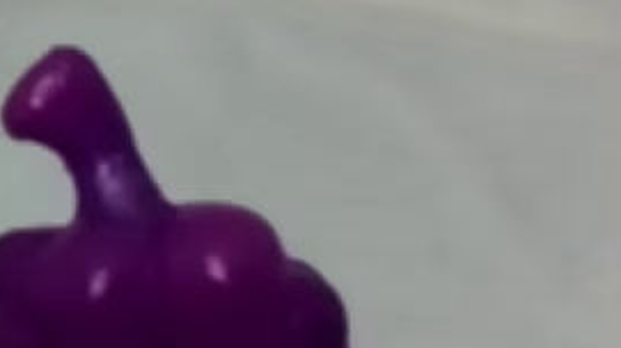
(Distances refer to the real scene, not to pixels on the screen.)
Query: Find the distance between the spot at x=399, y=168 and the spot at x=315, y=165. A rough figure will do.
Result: 42 millimeters.
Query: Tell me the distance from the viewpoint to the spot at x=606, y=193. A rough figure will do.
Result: 443 millimeters.
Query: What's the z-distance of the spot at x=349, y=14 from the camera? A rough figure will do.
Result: 476 millimeters.
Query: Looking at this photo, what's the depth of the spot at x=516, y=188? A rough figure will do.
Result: 439 millimeters.
